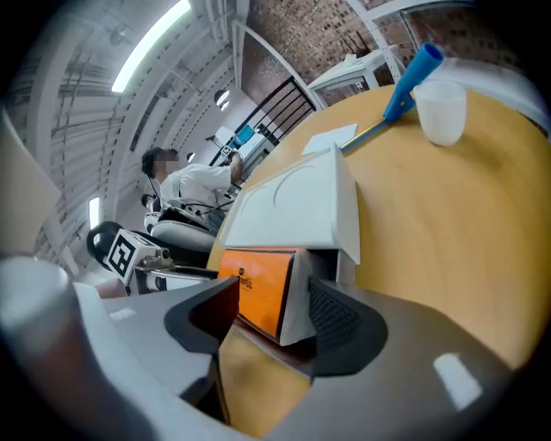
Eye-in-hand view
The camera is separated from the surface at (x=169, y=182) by 60.8 cm.
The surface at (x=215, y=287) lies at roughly 6.5 cm from the camera.
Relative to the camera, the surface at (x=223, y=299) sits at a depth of 6.6 cm.
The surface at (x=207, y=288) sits 6.1 cm from the camera.
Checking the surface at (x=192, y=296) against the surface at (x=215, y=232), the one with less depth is the surface at (x=192, y=296).
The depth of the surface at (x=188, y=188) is 62.6 cm.
